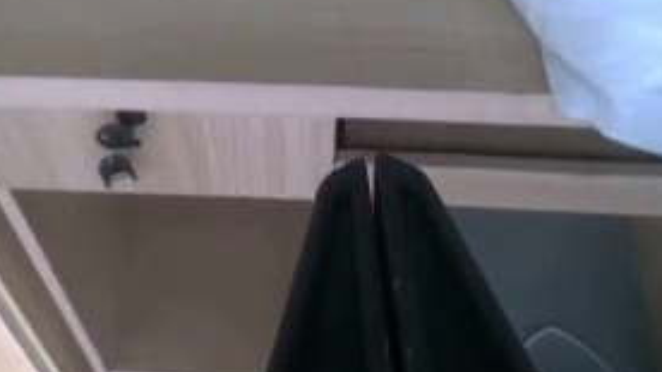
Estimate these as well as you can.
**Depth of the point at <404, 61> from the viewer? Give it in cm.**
approximately 54.5 centimeters

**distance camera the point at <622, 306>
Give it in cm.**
approximately 124.2 centimeters

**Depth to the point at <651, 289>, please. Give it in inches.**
approximately 48.3 inches

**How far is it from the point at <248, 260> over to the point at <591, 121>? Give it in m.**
approximately 0.700 meters

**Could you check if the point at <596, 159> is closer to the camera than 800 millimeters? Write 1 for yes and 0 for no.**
1

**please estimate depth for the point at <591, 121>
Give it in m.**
approximately 0.514 meters

